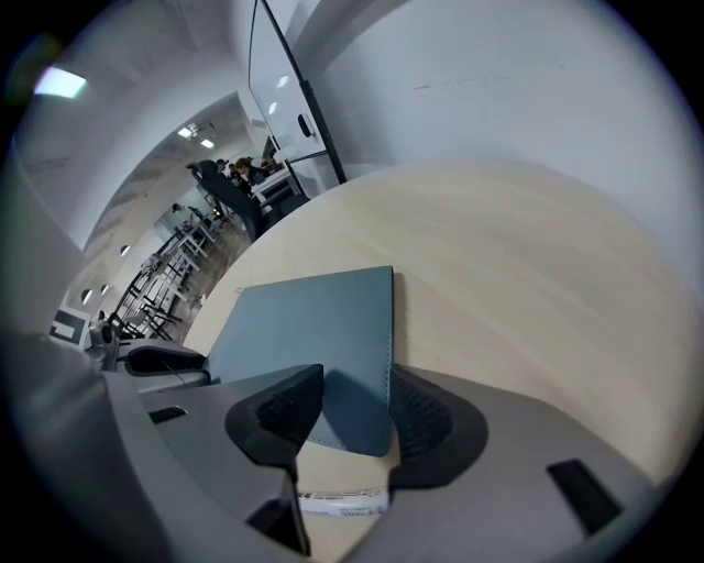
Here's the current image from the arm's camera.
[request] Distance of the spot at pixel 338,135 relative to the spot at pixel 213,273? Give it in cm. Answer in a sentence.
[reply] The distance of the spot at pixel 213,273 from the spot at pixel 338,135 is about 312.0cm.
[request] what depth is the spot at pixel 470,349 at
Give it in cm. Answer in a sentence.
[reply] Measured from the camera, the spot at pixel 470,349 is 10.0cm away.
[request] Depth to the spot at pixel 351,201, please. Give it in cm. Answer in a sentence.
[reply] The spot at pixel 351,201 lies at roughly 33.7cm from the camera.
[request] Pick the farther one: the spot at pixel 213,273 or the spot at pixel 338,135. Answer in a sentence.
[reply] Of the spot at pixel 213,273 and the spot at pixel 338,135, the camera is farther from the spot at pixel 213,273.
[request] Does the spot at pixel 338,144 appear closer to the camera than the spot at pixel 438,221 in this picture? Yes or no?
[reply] No.
